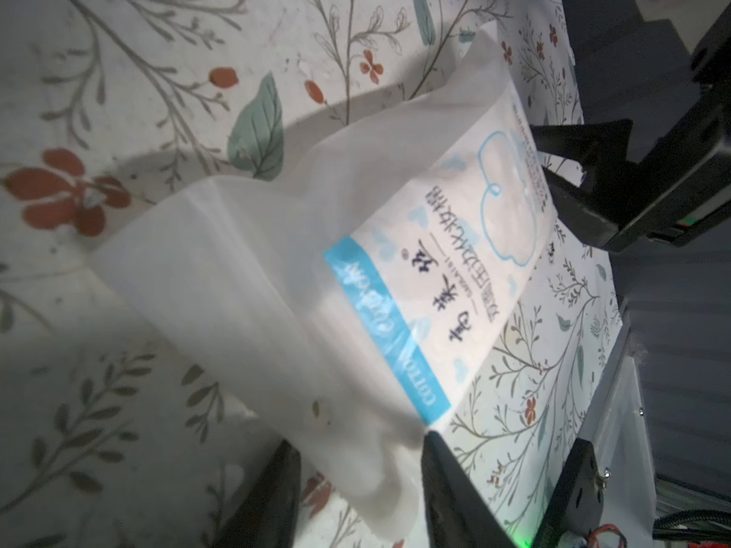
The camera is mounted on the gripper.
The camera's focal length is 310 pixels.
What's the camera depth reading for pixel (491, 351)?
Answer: 175 mm
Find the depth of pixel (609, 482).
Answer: 303 mm
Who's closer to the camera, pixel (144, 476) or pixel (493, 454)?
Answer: pixel (144, 476)
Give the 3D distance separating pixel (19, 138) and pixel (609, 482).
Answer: 448 mm
